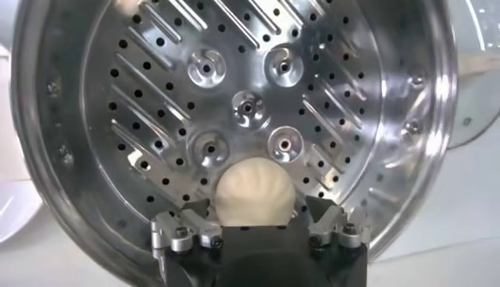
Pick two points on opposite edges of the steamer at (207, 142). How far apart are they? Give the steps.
Actual size ≈ 29.5 cm
Edge pixels: (21, 142), (447, 142)
Size in the image = 447 - 21 = 426 px
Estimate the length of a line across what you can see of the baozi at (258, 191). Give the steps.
Actual size ≈ 7.8 cm
Edge pixels: (215, 193), (295, 191)
Size in the image = √((295 - 215)² + (193 - 191)²) = 80 px
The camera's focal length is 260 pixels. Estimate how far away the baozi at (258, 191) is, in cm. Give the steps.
Distance from the camera = focal length × actual size / size in the image = 260 × 7.8 / 80 = 25.4 cm
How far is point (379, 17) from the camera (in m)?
0.24
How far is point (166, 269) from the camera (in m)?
0.14
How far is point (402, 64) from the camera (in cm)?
23.6
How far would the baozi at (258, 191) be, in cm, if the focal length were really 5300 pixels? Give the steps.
Distance from the camera = focal length × actual size / size in the image = 5300 × 7.8 / 80 = 516.8 cm
